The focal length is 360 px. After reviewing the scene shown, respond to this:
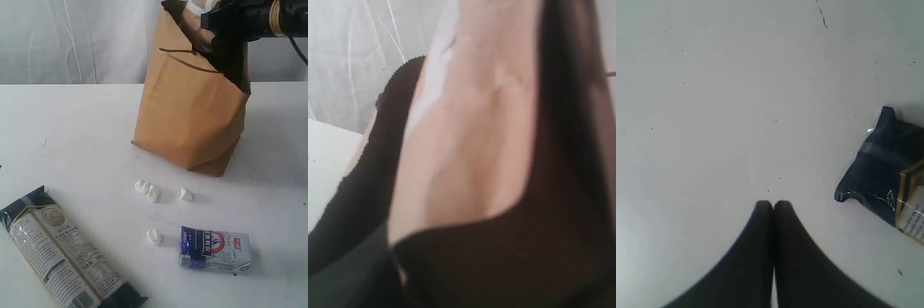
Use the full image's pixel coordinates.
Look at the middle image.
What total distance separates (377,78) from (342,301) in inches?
21.82

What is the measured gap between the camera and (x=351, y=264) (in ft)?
0.271

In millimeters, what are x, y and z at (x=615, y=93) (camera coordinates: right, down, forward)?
(169, -67, 381)

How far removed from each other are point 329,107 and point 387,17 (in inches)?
11.61

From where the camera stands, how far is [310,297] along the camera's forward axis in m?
0.069

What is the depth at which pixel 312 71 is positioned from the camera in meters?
0.666

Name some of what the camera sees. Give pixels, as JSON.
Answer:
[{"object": "pouch", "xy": [478, 125]}]

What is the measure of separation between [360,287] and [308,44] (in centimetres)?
62.8

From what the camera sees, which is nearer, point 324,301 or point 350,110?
point 324,301

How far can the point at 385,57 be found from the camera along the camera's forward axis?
1.787ft

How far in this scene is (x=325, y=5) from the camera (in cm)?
53.3

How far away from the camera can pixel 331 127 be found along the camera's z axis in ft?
2.059

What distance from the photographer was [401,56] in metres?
0.528

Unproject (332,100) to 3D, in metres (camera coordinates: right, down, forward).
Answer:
(-0.242, -0.102, 0.698)

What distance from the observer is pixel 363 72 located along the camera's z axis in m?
0.593
